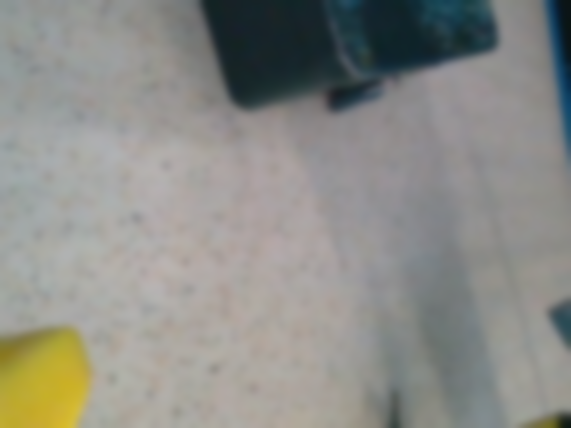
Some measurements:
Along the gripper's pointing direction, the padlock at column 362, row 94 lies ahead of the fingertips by 218 mm.
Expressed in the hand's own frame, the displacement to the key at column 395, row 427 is 33 mm to the right, 207 mm down and 138 mm forward.
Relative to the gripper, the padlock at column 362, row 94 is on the right.
